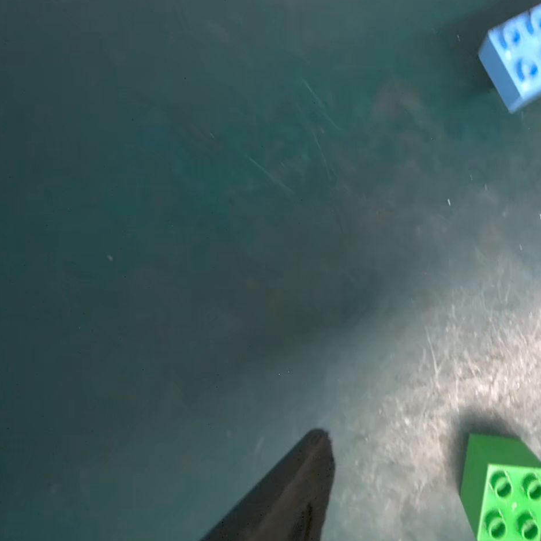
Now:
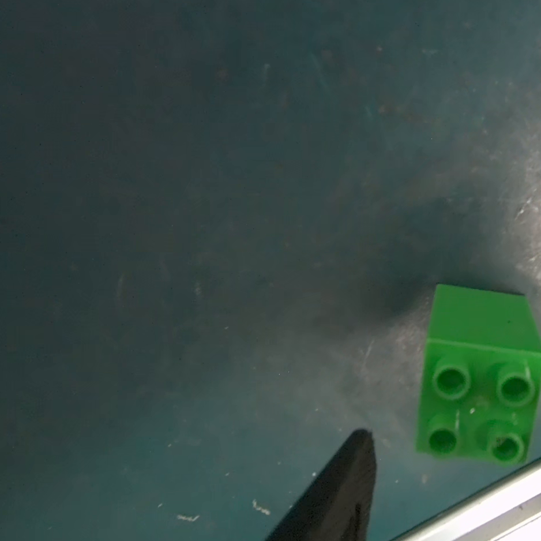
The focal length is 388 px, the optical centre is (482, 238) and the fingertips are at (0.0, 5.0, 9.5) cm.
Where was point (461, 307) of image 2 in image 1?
[493, 445]
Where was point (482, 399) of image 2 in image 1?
[519, 497]
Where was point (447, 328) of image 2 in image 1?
[492, 457]
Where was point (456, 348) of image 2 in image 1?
[501, 467]
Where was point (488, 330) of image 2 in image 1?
[514, 456]
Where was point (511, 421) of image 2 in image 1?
[534, 513]
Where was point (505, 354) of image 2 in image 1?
[527, 470]
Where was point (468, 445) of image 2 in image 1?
[512, 532]
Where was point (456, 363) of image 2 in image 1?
[504, 475]
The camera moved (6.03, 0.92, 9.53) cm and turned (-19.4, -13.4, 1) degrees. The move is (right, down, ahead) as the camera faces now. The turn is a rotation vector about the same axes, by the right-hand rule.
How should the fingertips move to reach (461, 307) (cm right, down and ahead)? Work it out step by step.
Same point in image 1: (493, 445)
Lens distortion: small
With the camera's turn undone = (493, 445) rotated by (19.4, 13.4, -1) degrees = (583, 300)
Parallax in x = 583 - 461 = 122 px
Pixels from centre = 583 - 482 = 101 px
Depth = (focal length * move right - pixels from centre * move ahead) / parallax = (388 * 6.03 - 101 * 9.53) / 122 = (2339.64 - 962.53) / 122 = 1377.11 / 122 = 11.3 cm
Right of the camera = (x - centre x) * depth / focal length = (461 - 482) * 11.3 / 388 = -0.6 cm
Down from the camera = (y - centre y) * depth / focal length = (307 - 238) * 11.3 / 388 = 2.0 cm
From the fingertips = (right, down, depth) - fingertips = (-0.6, 2.0, 11.3) - (0.0, 5.0, 9.5) = (-0.6, -3.0, 1.8) cm
Between the fingers? no
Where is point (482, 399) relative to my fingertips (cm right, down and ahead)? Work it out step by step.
Same point in image 1: (519, 497)
Lens distortion: small
With the camera's turn undone = (519, 497) rotated by (19.4, 13.4, -1) degrees = (606, 343)
Parallax in x = 606 - 482 = 124 px
Pixels from centre = 606 - 482 = 124 px
Depth = (focal length * move right - pixels from centre * move ahead) / parallax = (388 * 6.03 - 124 * 9.53) / 124 = (2339.64 - 1181.72) / 124 = 1157.92 / 124 = 9.3 cm
Right of the camera ~ 0.0 cm
Down from the camera ~ 3.6 cm
From the fingertips = (right, down, depth) - fingertips = (0.0, 3.6, 9.3) - (0.0, 5.0, 9.5) = (0.0, -1.4, -0.2) cm
Between the fingers? maybe
